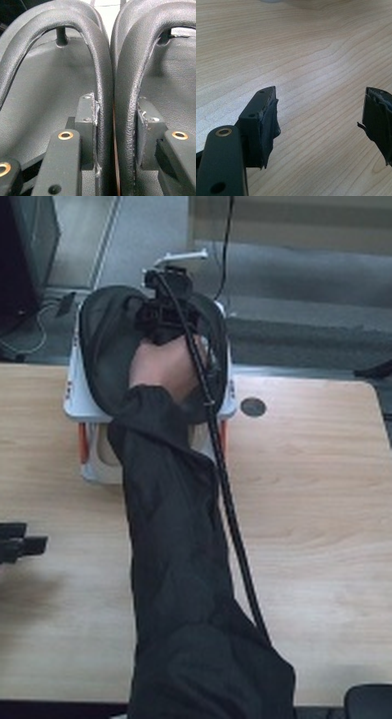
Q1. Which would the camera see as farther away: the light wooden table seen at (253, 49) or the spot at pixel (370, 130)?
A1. The light wooden table seen at (253, 49)

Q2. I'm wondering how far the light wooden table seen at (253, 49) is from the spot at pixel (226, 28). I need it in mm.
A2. 31 mm

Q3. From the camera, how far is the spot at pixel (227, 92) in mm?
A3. 141 mm

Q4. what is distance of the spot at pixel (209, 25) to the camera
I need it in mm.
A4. 159 mm

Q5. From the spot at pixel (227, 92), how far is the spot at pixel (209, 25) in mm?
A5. 66 mm

